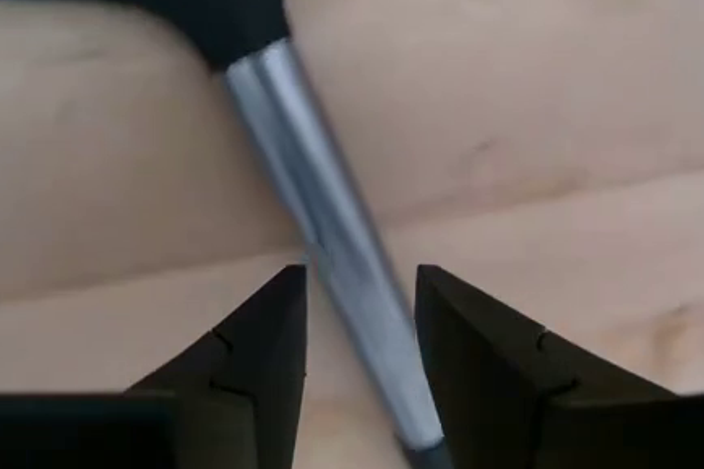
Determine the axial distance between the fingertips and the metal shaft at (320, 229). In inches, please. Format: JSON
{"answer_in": 0.6}
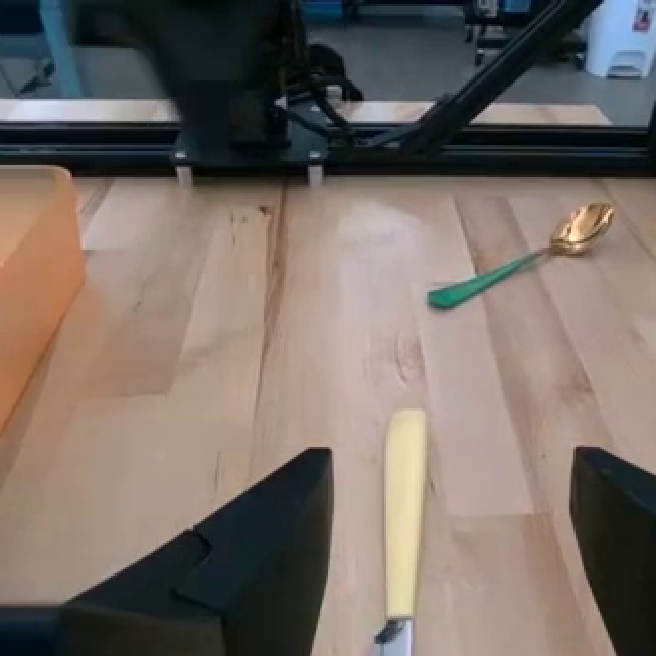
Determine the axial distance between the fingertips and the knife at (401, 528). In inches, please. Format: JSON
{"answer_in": 5.7}
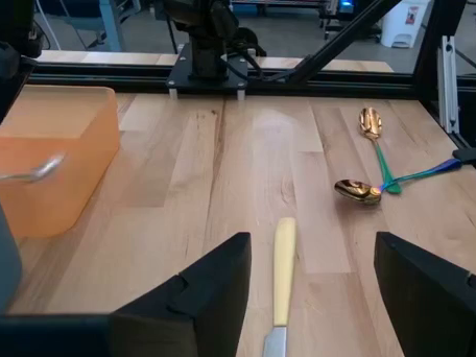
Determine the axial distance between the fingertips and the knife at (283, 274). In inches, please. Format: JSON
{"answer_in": 5.7}
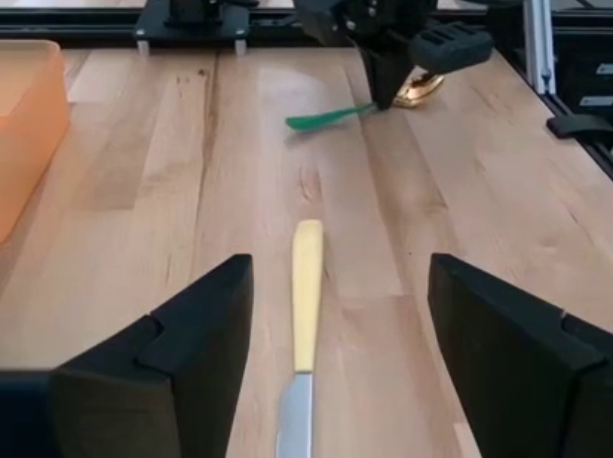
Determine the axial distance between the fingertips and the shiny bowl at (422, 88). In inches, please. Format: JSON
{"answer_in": 14.9}
